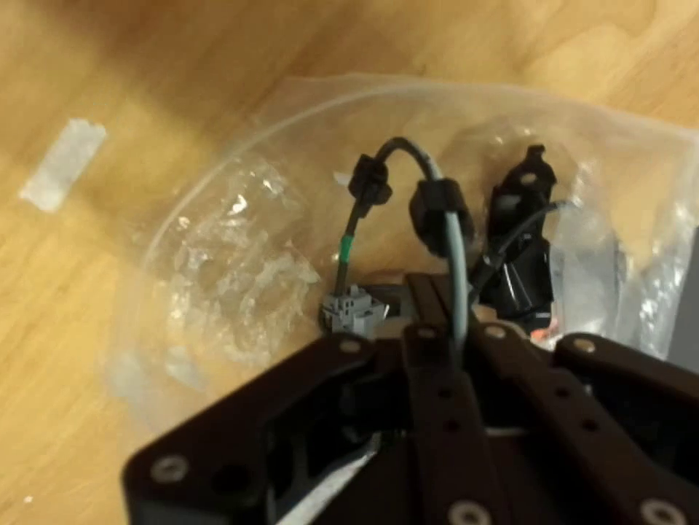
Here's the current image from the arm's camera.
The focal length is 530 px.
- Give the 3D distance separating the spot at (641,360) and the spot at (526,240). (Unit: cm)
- 16.9 centimeters.
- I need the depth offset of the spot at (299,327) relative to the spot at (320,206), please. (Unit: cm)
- 4.1 centimeters.
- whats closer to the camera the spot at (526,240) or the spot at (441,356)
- The spot at (441,356).
